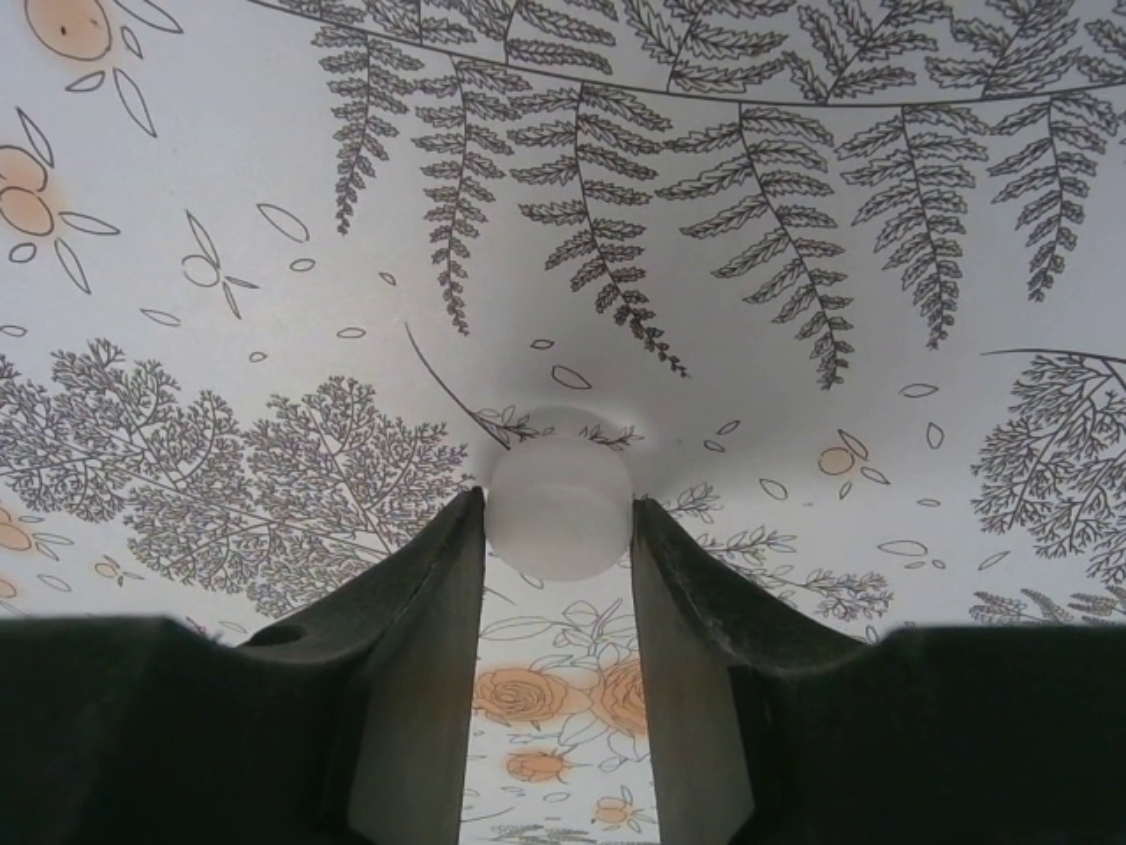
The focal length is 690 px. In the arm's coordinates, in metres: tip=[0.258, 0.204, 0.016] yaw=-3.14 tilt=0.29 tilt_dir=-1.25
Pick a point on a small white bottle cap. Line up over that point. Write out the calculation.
Small white bottle cap: pixel (560, 507)
Spot straight below the gripper: (558, 508)
Offset right in the picture ≈ 0.000 m
Offset up in the picture ≈ 0.005 m
Picture right, in the arm's axes = (cos(yaw), sin(yaw)) = (cos(-3.14), sin(-3.14)) = (-1.000, -0.002)
Picture up, in the arm's axes = (-sin(yaw), cos(yaw)) = (0.002, -1.000)
Move = offset right × picture right + offset up × picture up = 0.000 × (-1.000, -0.002) + 0.005 × (0.002, -1.000) = (0.000, -0.005) m
Goal = tip + move = (0.258, 0.204) + (0.000, -0.005) = (0.258, 0.199) m
Distance to move = √(0.000² + (-0.005)²) = 0.005 m
Lined up before the move (within 0.02 m)? 0.005 < 0.02, so yes
